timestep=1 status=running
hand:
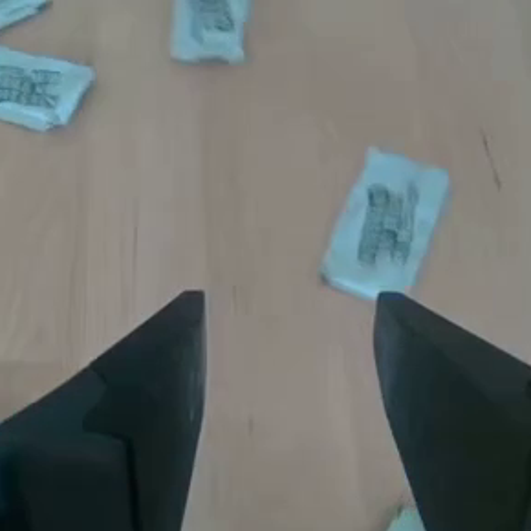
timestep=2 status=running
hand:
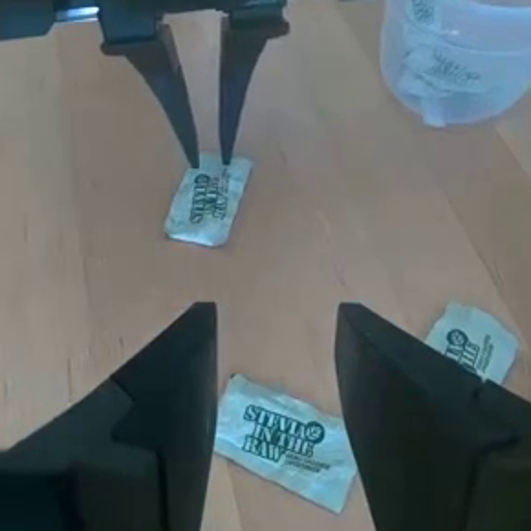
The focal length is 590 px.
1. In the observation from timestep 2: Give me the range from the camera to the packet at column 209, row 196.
12.2 in
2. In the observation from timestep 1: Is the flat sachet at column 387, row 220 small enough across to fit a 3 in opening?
Yes
